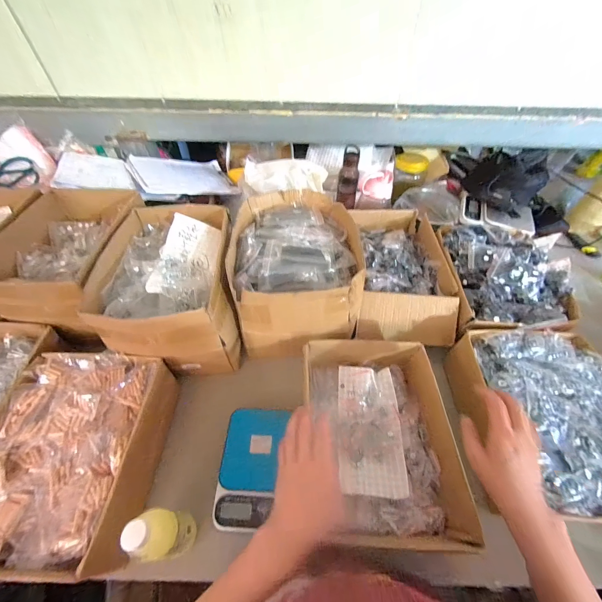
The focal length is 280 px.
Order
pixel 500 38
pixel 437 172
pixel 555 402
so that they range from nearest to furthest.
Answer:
pixel 555 402
pixel 437 172
pixel 500 38

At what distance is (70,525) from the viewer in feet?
1.317

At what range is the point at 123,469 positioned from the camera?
44.0 centimetres

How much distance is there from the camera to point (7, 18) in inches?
26.64

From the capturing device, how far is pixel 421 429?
550 millimetres

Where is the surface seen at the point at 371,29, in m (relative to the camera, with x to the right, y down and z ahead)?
(0.188, -0.720, 0.743)

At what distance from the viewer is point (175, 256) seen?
60.6 cm

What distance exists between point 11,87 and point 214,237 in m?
0.752

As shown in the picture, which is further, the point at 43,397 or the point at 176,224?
the point at 176,224

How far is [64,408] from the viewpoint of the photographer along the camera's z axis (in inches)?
18.26

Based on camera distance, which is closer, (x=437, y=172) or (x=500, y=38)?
(x=437, y=172)

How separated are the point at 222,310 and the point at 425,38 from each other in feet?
5.867

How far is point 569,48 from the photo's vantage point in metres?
1.141

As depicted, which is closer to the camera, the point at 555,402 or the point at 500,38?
the point at 555,402

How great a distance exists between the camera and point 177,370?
0.586 m

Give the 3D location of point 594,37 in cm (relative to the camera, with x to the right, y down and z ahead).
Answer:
(111.7, -100.4, 106.4)

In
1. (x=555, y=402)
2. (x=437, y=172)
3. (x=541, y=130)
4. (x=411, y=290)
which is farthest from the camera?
(x=437, y=172)

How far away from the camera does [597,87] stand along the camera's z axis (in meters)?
1.133

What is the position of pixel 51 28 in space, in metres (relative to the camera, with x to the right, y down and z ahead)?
(-0.620, -0.676, 0.695)

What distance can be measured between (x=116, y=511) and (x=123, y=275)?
408 millimetres

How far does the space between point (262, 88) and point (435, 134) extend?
0.522m

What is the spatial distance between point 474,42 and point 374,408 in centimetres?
179.3

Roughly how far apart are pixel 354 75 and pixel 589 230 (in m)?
0.972
